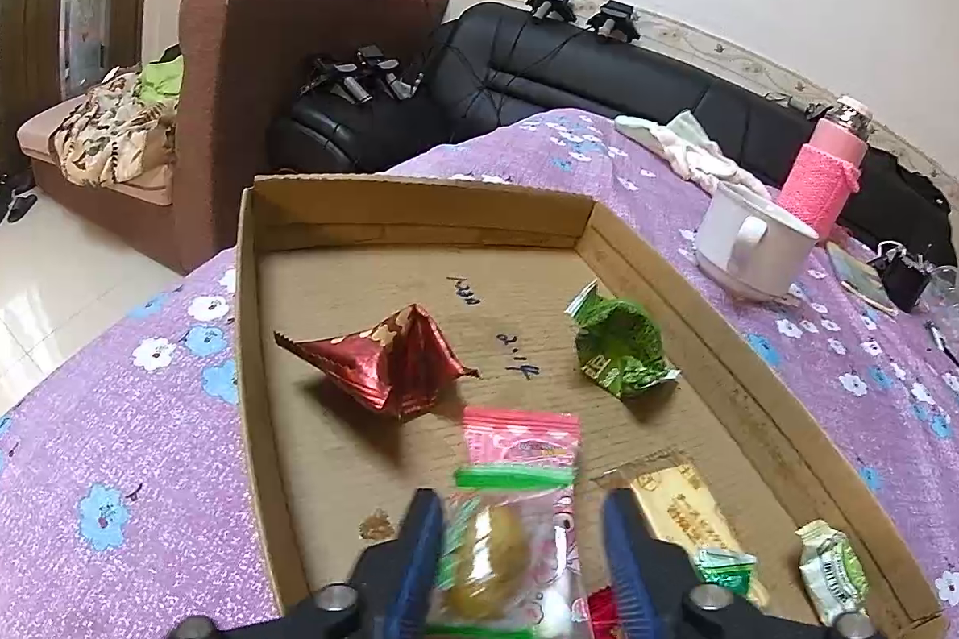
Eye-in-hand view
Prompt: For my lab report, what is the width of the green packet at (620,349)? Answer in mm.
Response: Maybe 49 mm.

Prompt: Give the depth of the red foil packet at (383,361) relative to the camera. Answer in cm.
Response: Roughly 15.0 cm.

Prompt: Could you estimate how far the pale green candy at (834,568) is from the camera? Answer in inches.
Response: About 6.1 in from the camera.

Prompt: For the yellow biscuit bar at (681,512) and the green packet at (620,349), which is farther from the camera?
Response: I think the green packet.

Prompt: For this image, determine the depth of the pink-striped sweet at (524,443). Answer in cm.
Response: Looks like 16.2 cm.

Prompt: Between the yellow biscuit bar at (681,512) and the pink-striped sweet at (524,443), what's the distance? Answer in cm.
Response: Straight line: 6.2 cm.

